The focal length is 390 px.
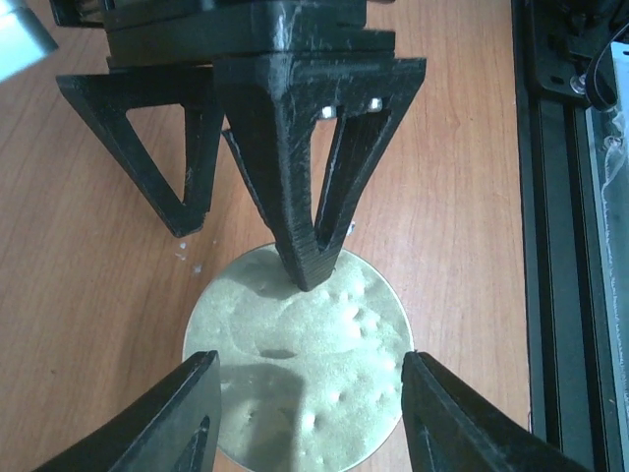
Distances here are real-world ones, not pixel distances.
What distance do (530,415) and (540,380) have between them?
0.070 feet

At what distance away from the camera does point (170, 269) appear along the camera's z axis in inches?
7.99

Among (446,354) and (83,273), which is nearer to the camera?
(83,273)

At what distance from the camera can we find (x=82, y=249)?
0.648 ft

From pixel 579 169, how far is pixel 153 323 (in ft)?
0.98

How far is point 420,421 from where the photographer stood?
0.272 feet

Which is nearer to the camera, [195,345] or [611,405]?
[195,345]

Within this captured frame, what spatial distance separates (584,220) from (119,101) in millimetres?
288

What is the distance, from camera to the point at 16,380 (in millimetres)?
176

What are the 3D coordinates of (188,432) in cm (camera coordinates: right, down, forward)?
(-2.4, 3.7, 7.3)

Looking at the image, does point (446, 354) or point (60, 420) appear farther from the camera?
point (446, 354)

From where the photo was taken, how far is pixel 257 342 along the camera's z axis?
0.13 metres

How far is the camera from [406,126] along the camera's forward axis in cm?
25.7

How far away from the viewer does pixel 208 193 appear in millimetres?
185

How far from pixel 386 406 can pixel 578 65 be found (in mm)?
306

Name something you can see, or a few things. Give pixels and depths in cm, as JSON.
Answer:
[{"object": "lid", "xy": [310, 423], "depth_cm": 12.7}, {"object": "black frame rail", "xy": [550, 197], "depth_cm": 26.3}]

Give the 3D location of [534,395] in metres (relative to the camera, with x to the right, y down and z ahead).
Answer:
(0.130, 0.092, 0.221)

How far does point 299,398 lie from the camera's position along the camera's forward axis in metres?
0.13
